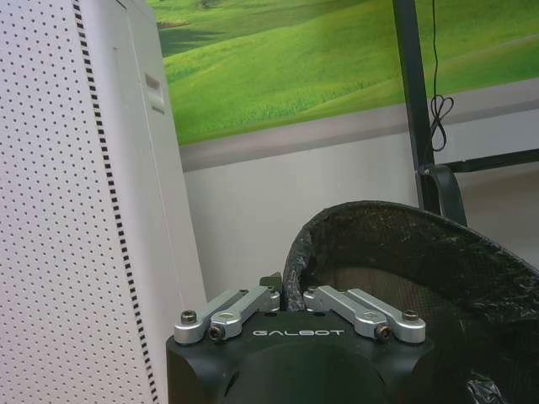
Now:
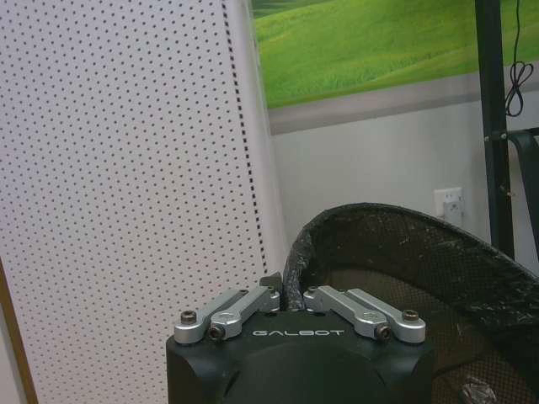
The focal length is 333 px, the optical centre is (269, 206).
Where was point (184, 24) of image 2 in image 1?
[45, 72]
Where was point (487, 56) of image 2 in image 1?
[410, 89]
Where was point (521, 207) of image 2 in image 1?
hidden
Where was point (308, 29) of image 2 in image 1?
[239, 61]
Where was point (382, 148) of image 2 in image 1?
[318, 180]
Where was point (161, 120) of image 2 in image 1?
[26, 171]
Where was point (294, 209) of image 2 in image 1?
[231, 243]
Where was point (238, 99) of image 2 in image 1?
[105, 149]
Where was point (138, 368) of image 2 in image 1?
out of view
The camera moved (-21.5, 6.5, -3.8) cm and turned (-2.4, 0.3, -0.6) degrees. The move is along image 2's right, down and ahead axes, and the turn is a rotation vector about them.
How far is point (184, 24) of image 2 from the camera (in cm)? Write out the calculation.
Match in image 1: (45, 72)
Lens distortion: small
Without the rotation = (45, 72) rotated by (2.4, -0.3, 0.6) degrees = (40, 53)
Parallax in x = 40 - 184 = -144 px
Pixels from centre = 40 - 269 = -229 px
Depth = (focal length × move right - pixels from centre × move ahead) / parallax = (333 × (-21.5) - (-229) × (-3.8)) / (-144) = (-7159.5 - 870.2) / (-144) = -8029.7 / (-144) = 55.8 cm
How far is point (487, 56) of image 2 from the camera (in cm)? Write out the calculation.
Match in image 1: (410, 89)
Lens distortion: small
Without the rotation = (410, 89) rotated by (2.4, -0.3, 0.6) degrees = (411, 75)
Parallax in x = 411 - 487 = -76 px
Pixels from centre = 411 - 269 = 142 px
Depth = (focal length × move right - pixels from centre × move ahead) / parallax = (333 × (-21.5) - 142 × (-3.8)) / (-76) = (-7159.5 - (-539.6)) / (-76) = -6619.9 / (-76) = 87.1 cm
